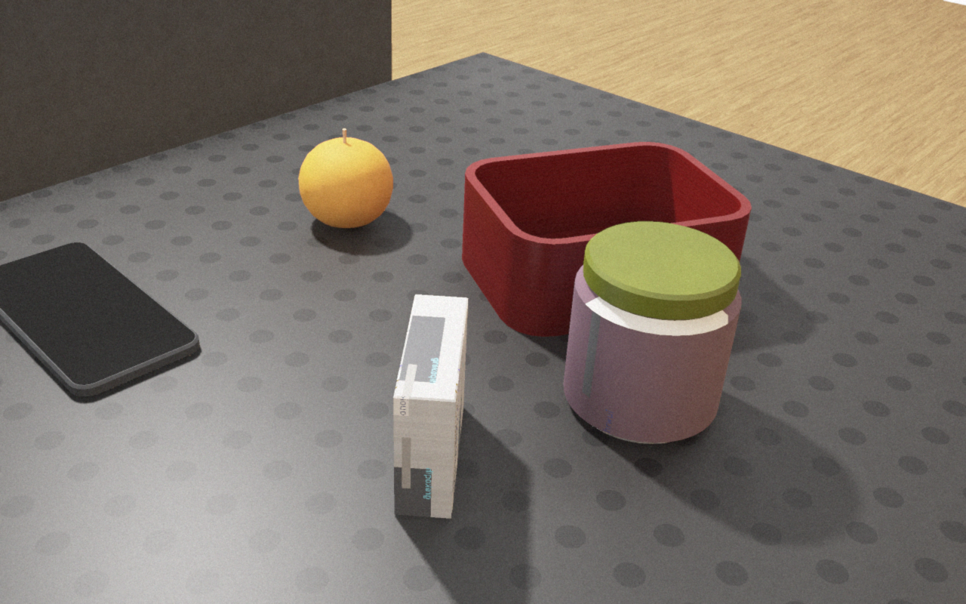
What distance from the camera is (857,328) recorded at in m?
0.617

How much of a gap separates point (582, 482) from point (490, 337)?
13.5 cm

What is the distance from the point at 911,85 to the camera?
3.357 metres

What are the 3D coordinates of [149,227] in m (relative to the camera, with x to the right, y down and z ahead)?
(-0.241, -0.054, 0.688)

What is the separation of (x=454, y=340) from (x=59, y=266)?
1.026 ft

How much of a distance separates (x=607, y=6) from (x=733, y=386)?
12.339ft

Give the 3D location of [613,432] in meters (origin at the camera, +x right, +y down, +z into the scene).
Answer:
(0.069, 0.069, 0.505)

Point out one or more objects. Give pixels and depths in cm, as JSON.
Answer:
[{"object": "box", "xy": [429, 407], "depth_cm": 42.1}, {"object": "phone", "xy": [89, 319], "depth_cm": 57.1}]

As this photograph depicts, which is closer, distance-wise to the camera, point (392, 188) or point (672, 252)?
point (672, 252)

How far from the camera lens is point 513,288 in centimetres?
58.3

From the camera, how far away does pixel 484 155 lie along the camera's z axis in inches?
32.43

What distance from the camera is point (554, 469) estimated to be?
49.0 centimetres

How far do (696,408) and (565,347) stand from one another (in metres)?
0.109

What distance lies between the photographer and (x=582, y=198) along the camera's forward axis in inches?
27.36

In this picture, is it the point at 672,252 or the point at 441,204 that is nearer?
the point at 672,252

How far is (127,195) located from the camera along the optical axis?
2.393 feet

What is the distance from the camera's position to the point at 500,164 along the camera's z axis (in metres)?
0.656

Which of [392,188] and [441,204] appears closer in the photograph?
[392,188]
